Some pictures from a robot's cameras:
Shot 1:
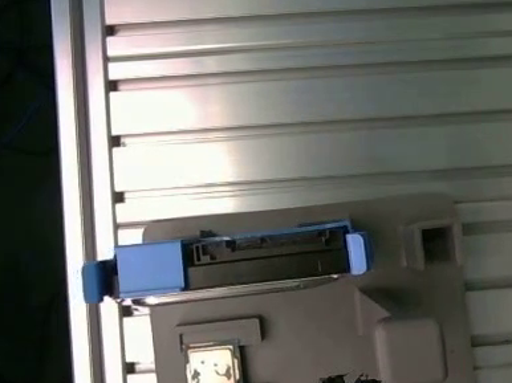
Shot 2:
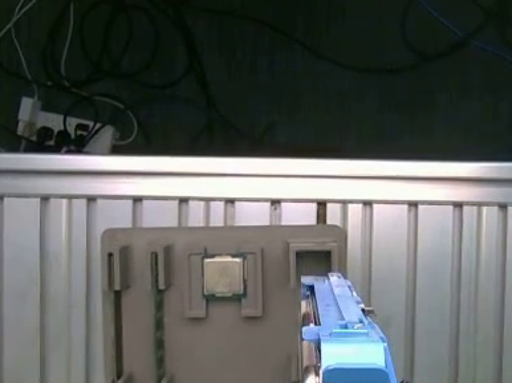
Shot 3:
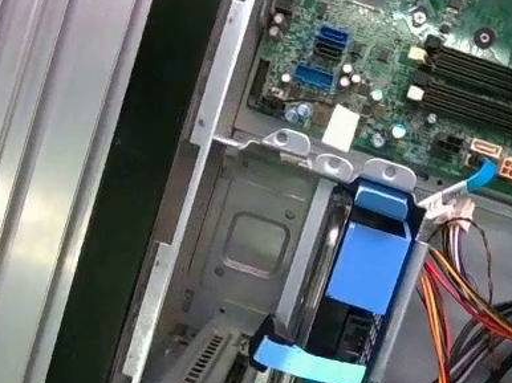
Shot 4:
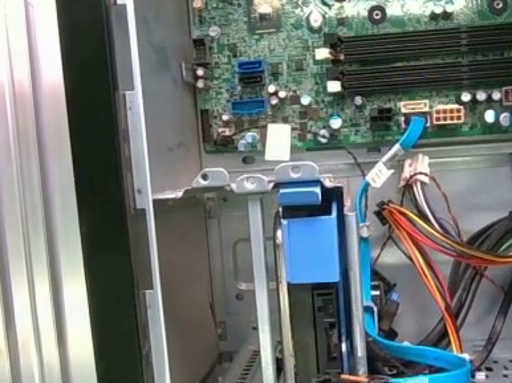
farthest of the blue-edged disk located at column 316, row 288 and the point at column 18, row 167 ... the point at column 18, row 167
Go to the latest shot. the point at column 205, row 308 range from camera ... 35.1 cm
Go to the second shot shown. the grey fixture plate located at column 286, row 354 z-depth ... 44.5 cm
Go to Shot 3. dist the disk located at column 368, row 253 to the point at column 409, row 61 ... 17.1 cm
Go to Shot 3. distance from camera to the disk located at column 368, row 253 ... 17.0 cm
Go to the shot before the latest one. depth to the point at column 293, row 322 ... 18.1 cm
